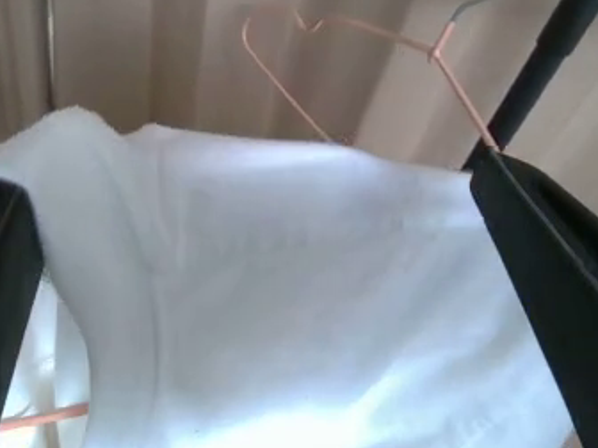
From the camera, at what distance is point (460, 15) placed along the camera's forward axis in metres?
0.597

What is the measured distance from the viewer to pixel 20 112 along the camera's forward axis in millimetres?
729

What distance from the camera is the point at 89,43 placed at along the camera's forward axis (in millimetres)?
663

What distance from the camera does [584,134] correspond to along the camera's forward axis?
72.9cm

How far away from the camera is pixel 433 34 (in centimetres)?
63.6

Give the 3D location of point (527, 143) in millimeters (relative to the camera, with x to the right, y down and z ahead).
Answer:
(281, -102, 744)

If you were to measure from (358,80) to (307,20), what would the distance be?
100mm

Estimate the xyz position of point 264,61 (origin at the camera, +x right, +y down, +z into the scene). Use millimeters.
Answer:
(-42, -197, 684)

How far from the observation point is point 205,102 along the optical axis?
725 millimetres

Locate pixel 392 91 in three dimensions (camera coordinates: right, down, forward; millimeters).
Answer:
(111, -160, 701)

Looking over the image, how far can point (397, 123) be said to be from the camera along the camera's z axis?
2.431ft

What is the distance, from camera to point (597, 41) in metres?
0.635

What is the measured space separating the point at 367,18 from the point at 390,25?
27 millimetres

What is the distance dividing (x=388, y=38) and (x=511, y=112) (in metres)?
0.259

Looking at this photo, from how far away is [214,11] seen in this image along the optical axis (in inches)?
24.41

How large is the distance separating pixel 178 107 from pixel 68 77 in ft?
0.482

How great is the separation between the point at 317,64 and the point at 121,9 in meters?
0.240

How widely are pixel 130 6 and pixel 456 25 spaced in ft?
1.202
